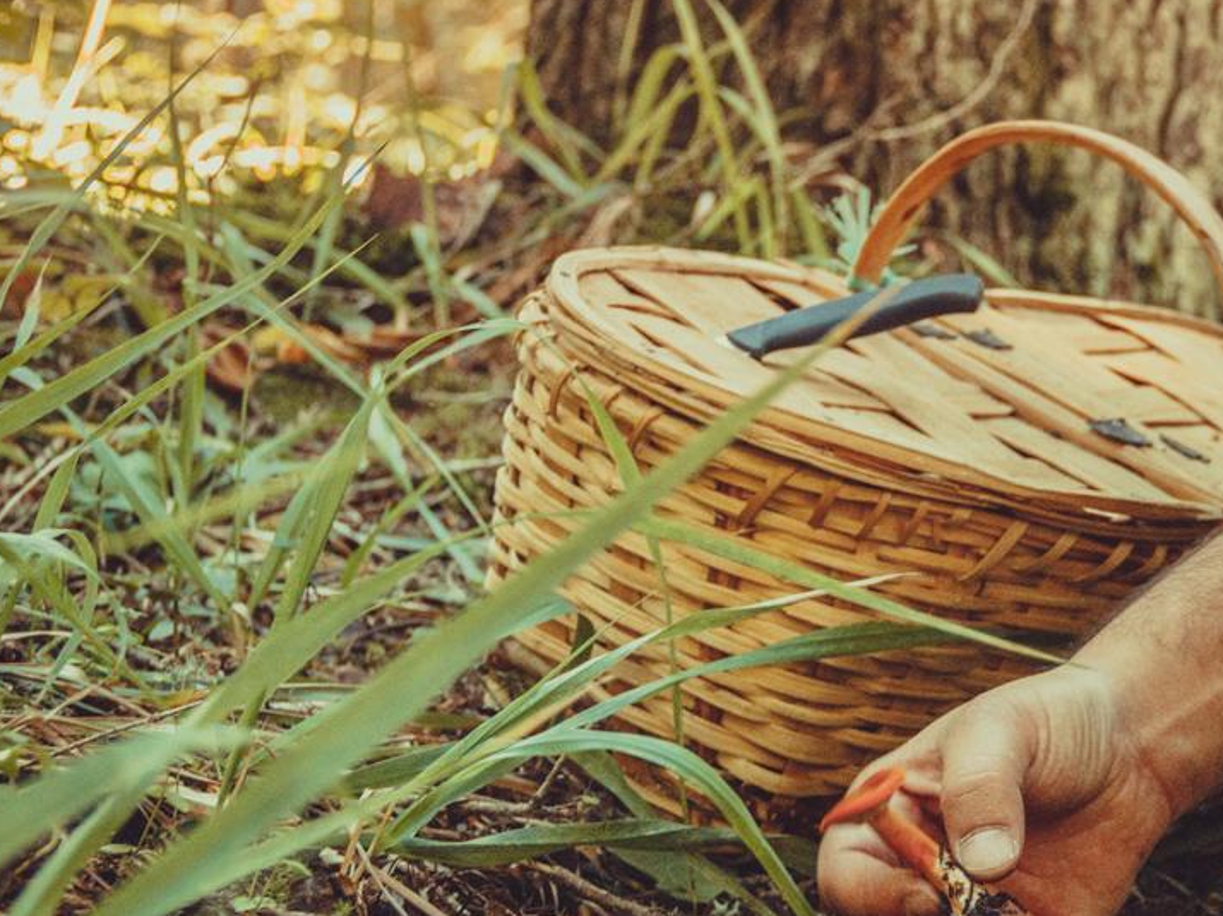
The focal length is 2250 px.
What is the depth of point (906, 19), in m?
1.16
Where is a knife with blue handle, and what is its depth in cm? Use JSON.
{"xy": [855, 303], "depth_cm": 84.0}
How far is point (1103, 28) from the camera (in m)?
1.16
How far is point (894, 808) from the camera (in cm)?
66.6
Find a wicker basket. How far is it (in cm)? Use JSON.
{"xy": [888, 468], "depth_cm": 71.6}
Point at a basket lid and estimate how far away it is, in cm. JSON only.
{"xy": [944, 379], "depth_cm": 84.7}
